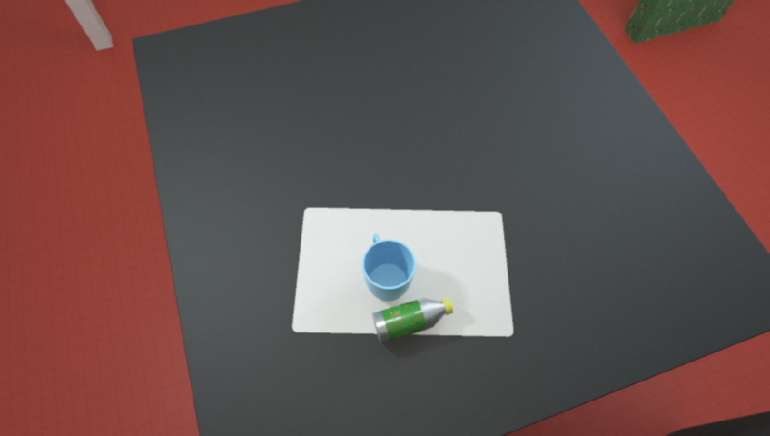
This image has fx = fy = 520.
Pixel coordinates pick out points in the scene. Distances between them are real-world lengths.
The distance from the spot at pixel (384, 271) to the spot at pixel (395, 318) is 130 millimeters.
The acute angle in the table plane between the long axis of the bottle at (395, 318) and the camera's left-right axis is 18 deg.
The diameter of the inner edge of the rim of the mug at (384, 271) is 92 millimeters.
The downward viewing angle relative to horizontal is 62 deg.
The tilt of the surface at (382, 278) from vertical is 90 deg.
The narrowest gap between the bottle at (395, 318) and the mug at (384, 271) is 16 millimeters.
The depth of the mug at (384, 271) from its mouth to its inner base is 93 millimeters.
